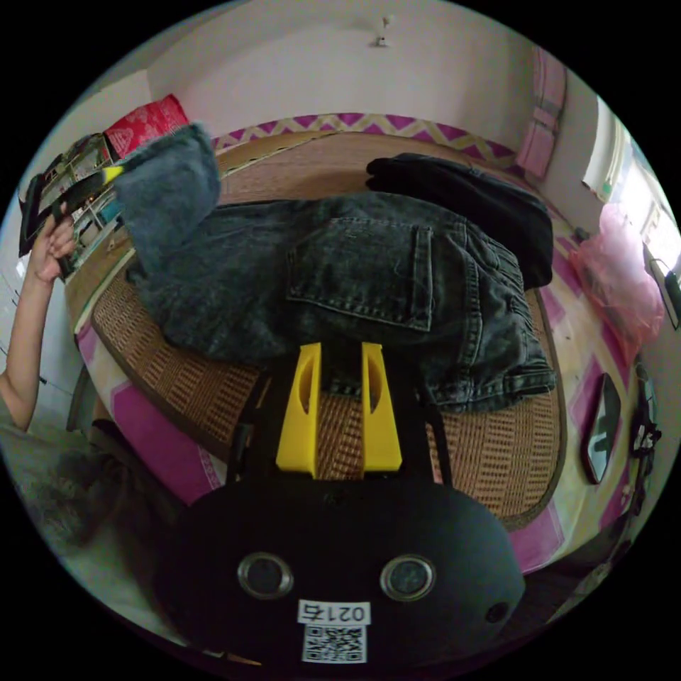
[request] What's the range from the camera to pixel (x=348, y=173)?
[reply] 473 millimetres
[request] From where the camera stands, is pixel (x=359, y=178) or pixel (x=479, y=214) closer?
[reply] pixel (x=479, y=214)
[request] Depth of pixel (x=383, y=171) from the viewer?
[reply] 320 millimetres
[request] Ranking pixel (x=245, y=277) and pixel (x=235, y=406) by distance from the camera, which comes out farther?
[reply] pixel (x=245, y=277)
[request] How far is pixel (x=198, y=277) from me, looking through this camera?
[reply] 250 millimetres
[request] Distance from pixel (x=245, y=277) to pixel (x=479, y=214)?
[reply] 392 millimetres
